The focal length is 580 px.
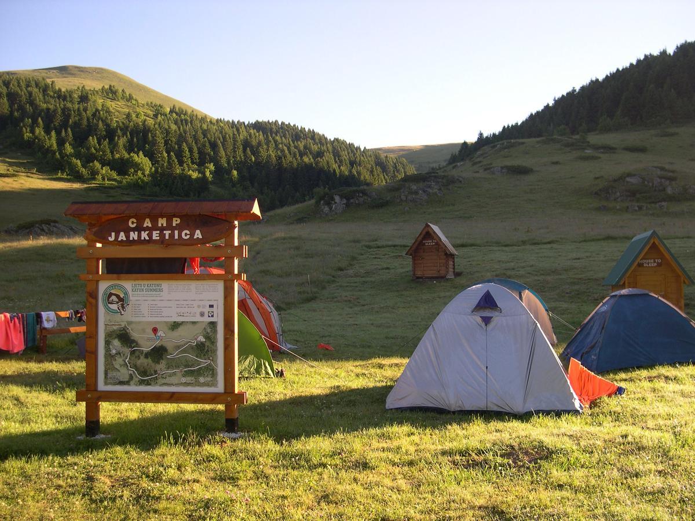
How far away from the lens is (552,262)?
1252 inches

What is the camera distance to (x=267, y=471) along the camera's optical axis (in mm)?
6719

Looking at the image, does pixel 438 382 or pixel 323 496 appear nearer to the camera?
pixel 323 496

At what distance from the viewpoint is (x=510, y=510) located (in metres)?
5.55

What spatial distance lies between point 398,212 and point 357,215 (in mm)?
4717

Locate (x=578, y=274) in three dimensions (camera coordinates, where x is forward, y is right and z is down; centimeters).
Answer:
(2850, 1146, 70)

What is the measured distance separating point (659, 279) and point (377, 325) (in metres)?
9.59

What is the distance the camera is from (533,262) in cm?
3225

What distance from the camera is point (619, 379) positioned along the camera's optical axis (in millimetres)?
12023

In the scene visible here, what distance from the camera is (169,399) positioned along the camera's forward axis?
26.5ft

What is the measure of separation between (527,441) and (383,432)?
200cm

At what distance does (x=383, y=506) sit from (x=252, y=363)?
7716mm

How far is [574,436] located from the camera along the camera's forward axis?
767 centimetres

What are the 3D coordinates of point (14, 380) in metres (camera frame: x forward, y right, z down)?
(12.02, -6.96, 2.50)

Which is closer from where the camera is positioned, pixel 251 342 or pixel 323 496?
pixel 323 496

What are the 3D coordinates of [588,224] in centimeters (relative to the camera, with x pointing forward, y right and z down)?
(4691, 1961, -290)

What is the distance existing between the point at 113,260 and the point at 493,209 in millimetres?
56429

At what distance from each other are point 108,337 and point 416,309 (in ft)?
58.9

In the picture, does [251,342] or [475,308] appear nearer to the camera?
[475,308]

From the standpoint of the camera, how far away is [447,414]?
31.6 feet

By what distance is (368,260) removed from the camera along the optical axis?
37.9m

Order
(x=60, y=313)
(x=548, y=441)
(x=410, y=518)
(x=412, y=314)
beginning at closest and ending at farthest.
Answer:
(x=410, y=518) → (x=548, y=441) → (x=60, y=313) → (x=412, y=314)

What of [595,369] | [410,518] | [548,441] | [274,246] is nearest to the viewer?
[410,518]
